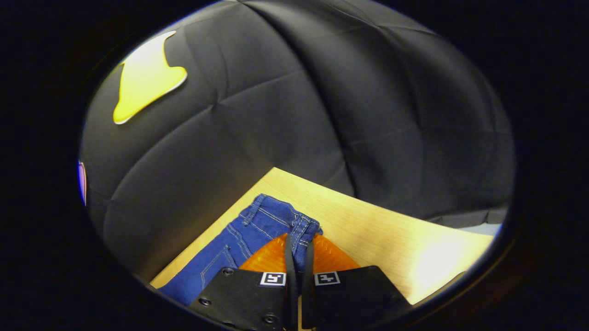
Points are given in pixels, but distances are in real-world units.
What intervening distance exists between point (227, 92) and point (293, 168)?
0.893 ft

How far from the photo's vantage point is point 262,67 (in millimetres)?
240

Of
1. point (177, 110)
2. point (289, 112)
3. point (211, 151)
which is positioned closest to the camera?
point (177, 110)

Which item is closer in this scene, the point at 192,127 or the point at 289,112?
the point at 192,127

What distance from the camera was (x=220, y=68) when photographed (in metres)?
0.19

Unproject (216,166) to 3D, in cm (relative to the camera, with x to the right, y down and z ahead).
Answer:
(-15.1, -0.5, 25.3)

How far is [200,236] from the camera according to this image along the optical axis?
25.3 cm

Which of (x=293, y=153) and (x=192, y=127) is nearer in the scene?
(x=192, y=127)

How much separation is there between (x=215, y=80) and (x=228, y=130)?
4.66 inches

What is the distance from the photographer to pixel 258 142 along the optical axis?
305 millimetres

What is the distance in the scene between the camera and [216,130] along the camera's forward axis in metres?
0.23

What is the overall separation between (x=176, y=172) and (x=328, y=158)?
456mm

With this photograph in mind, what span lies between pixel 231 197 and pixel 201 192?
7.1 centimetres

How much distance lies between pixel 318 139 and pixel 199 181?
0.36 meters

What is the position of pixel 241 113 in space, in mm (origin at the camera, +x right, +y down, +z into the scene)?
(-104, -122, 255)

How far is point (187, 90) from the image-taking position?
166mm

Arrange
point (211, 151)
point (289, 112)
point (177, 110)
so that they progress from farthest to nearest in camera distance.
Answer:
point (289, 112), point (211, 151), point (177, 110)

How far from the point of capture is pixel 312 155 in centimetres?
45.0

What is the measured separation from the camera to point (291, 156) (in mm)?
390

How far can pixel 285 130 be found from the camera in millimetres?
349

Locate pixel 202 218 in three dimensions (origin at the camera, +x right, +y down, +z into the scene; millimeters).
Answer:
(-198, 119, 254)

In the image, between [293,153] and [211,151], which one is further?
[293,153]

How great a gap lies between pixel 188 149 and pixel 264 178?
0.19m
